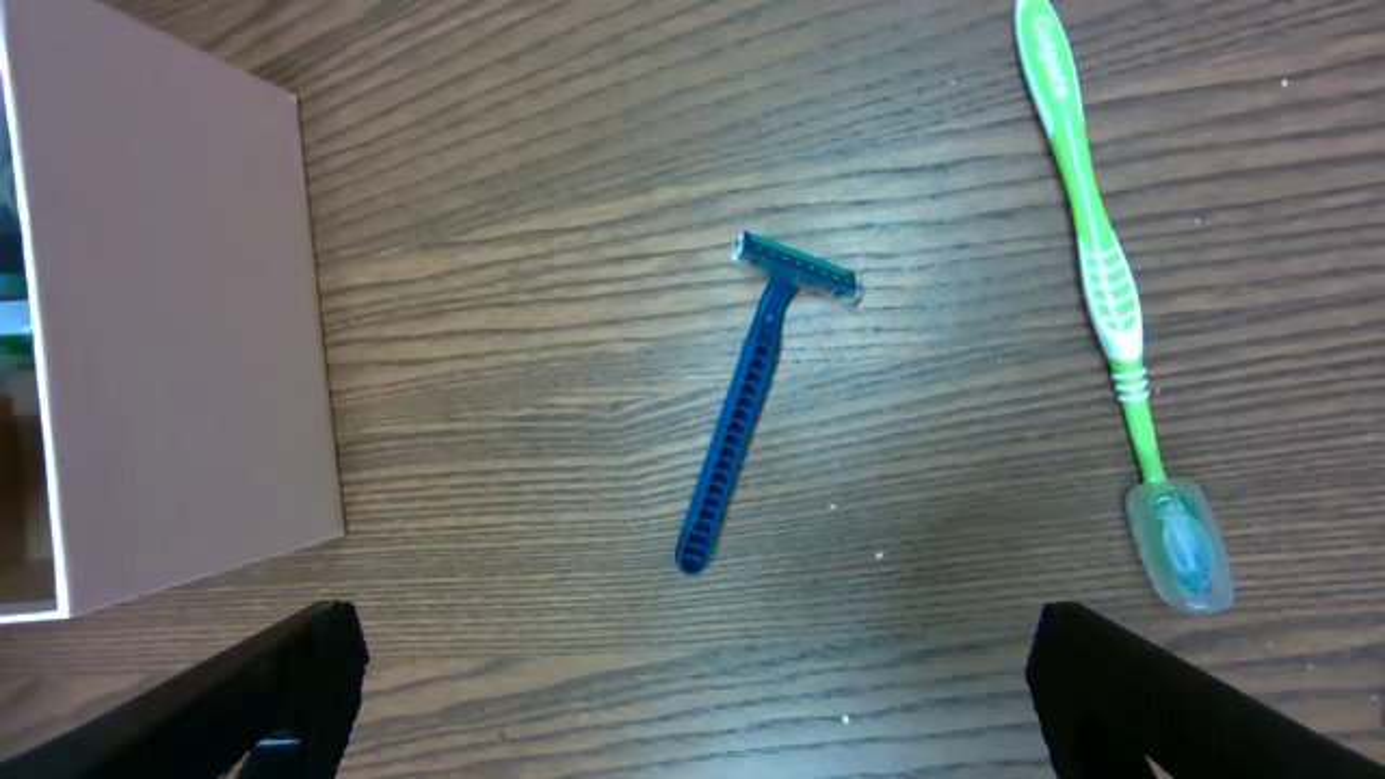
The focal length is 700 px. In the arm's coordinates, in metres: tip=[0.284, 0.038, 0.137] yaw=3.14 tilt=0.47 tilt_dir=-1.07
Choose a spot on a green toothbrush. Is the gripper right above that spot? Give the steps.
Green toothbrush: pixel (1176, 531)
Going straight down, the gripper lands at: (793, 483)
Gap right in the picture ~ 0.106 m
Gap up in the picture ~ -0.005 m
Picture right, in the arm's axes = (cos(yaw), sin(yaw)) = (cos(3.14), sin(3.14)) = (-1.000, 0.002)
Picture up, in the arm's axes = (-sin(yaw), cos(yaw)) = (-0.002, -1.000)
Move = gap right * picture right + gap up * picture up = 0.106 * (-1.000, 0.002) + (-0.005) * (-0.002, -1.000) = (-0.106, 0.005) m
Goal = tip + move = (0.284, 0.038) + (-0.106, 0.005) = (0.178, 0.043) m
Length of the move = sqrt((-0.106)**2 + 0.005**2) = 0.106 m
Lined up (within 0.02 m)? 0.106 >= 0.02, so no
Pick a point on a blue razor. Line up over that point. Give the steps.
Blue razor: pixel (795, 269)
Going straight down, the gripper lands at: (793, 483)
Gap right in the picture ~ 0.002 m
Gap up in the picture ~ 0.071 m
Picture right, in the arm's axes = (cos(yaw), sin(yaw)) = (cos(3.14), sin(3.14)) = (-1.000, 0.002)
Picture up, in the arm's axes = (-sin(yaw), cos(yaw)) = (-0.002, -1.000)
Move = gap right * picture right + gap up * picture up = 0.002 * (-1.000, 0.002) + 0.071 * (-0.002, -1.000) = (-0.002, -0.071) m
Goal = tip + move = (0.284, 0.038) + (-0.002, -0.071) = (0.282, -0.033) m
Length of the move = sqrt((-0.002)**2 + (-0.071)**2) = 0.071 m
Lined up to begin with (within 0.02 m)? 0.071 >= 0.02, so no
